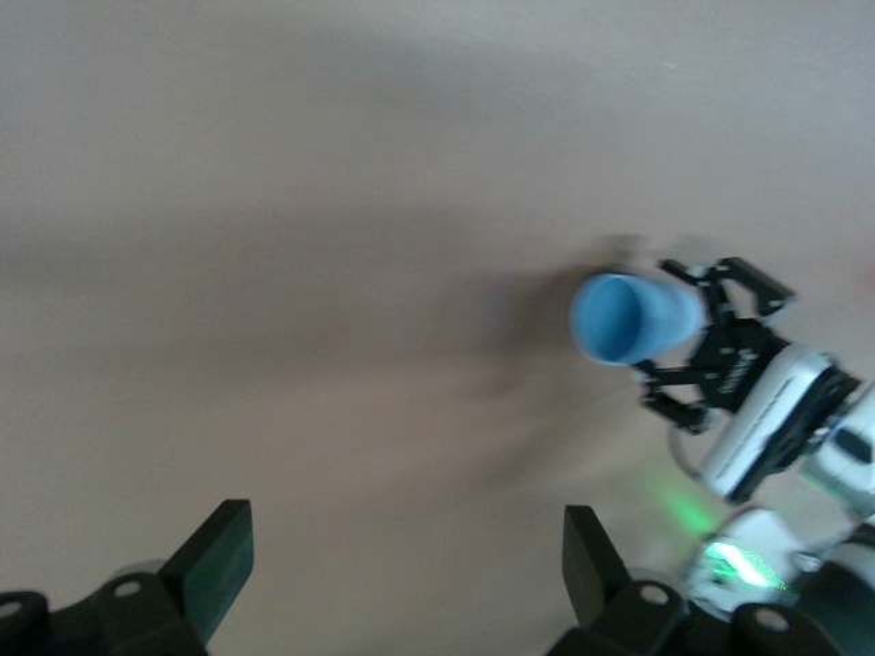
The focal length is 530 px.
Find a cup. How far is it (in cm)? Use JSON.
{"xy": [626, 317], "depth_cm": 45.4}
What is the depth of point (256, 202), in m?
0.32
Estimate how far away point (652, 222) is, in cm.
47.3
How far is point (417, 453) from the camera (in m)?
0.49
